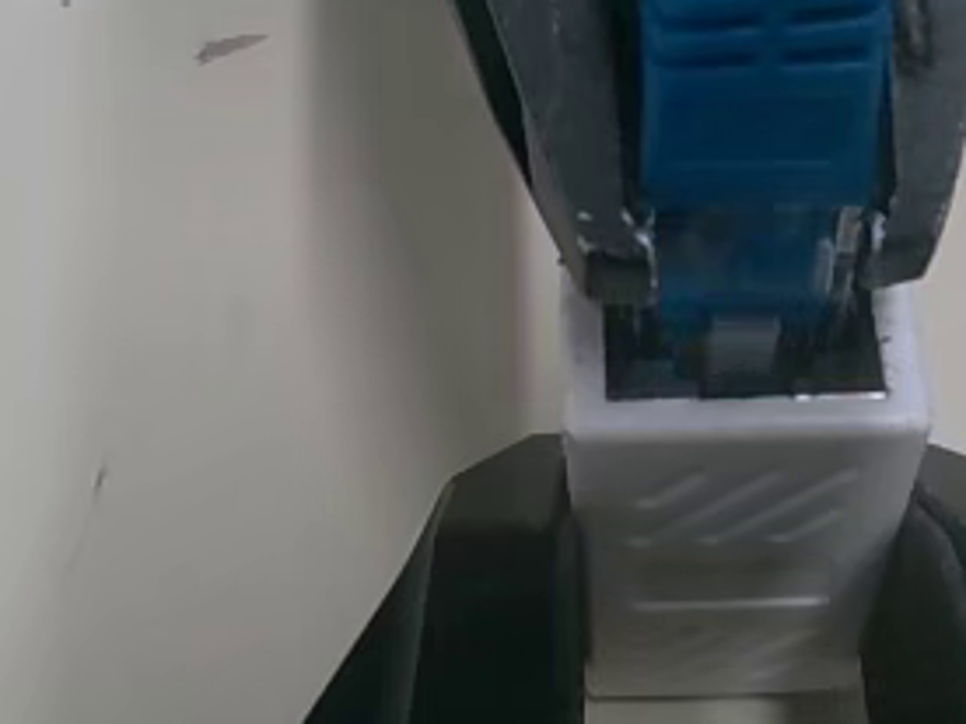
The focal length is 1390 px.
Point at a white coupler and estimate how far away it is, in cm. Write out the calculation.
Position in the image: (750, 459)
Endpoints: (572, 497), (908, 493)
Size in the image = √((908 - 572)² + (497 - 493)²) = 336 px
True size ≈ 2.0 cm
Depth = focal length · true size / size in the image = 1390 · 2.0 / 336 = 8.3 cm
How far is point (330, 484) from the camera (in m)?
0.109
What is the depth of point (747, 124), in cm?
6.7
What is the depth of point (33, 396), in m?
0.113
